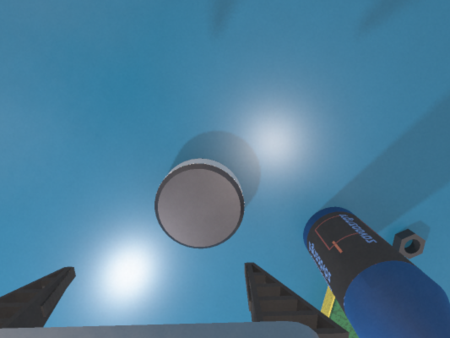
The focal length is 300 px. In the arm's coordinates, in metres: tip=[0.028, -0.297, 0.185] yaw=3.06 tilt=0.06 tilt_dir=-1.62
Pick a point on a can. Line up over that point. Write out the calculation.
Can: pixel (199, 204)
Where the gripper would land: (185, 203)
Error right in the image ~ 0.013 m
Error up in the image ~ -0.001 m
Image right, in the arm's axes = (cos(yaw), sin(yaw)) = (cos(3.06), sin(3.06)) = (-0.997, 0.082)
Image up, in the arm's axes = (-sin(yaw), cos(yaw)) = (-0.082, -0.997)
Move = error right * image right + error up * image up = 0.013 * (-0.997, 0.082) + (-0.001) * (-0.082, -0.997) = (-0.013, 0.002) m
Goal = tip + move = (0.028, -0.297) + (-0.013, 0.002) = (0.015, -0.295) m
Length of the move = sqrt((-0.013)**2 + 0.002**2) = 0.013 m
Already lined up (within 0.02 m)? 0.013 < 0.02, so yes
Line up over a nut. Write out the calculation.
Nut: pixel (412, 248)
Where the gripper would land: (185, 203)
Error right in the image ~ 0.239 m
Error up in the image ~ -0.067 m
Image right, in the arm's axes = (cos(yaw), sin(yaw)) = (cos(3.06), sin(3.06)) = (-0.997, 0.082)
Image up, in the arm's axes = (-sin(yaw), cos(yaw)) = (-0.082, -0.997)
Move = error right * image right + error up * image up = 0.239 * (-0.997, 0.082) + (-0.067) * (-0.082, -0.997) = (-0.233, 0.086) m
Goal = tip + move = (0.028, -0.297) + (-0.233, 0.086) = (-0.205, -0.211) m
Length of the move = sqrt((-0.233)**2 + 0.086**2) = 0.248 m
Already lined up (within 0.02 m)? 0.248 >= 0.02, so no
